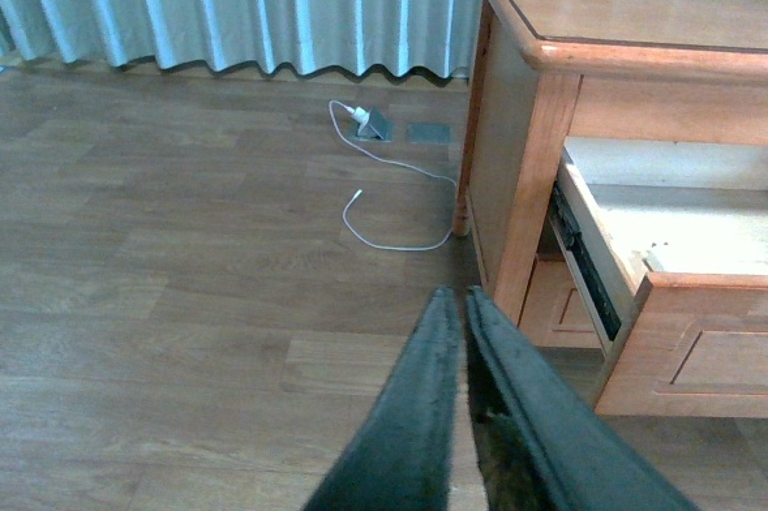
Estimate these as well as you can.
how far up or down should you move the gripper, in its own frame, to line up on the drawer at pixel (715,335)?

0.185 m down.

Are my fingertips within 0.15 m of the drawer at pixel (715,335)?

Nope.

